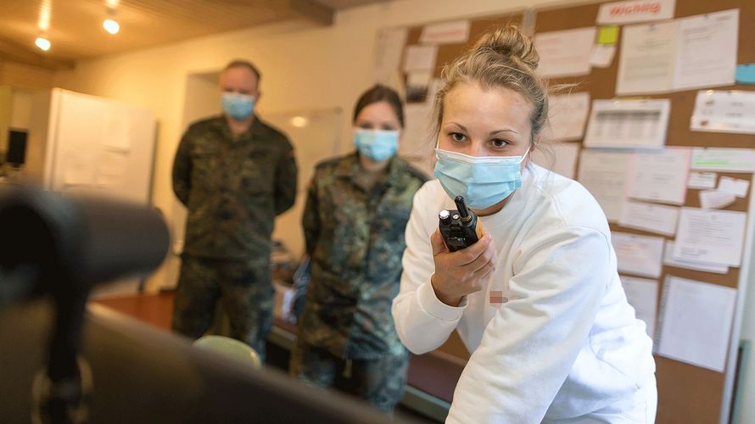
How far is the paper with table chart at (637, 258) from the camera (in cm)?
207.4
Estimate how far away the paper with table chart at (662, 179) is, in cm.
203.9
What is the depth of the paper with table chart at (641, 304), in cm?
203.7
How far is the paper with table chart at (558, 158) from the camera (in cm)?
230.7
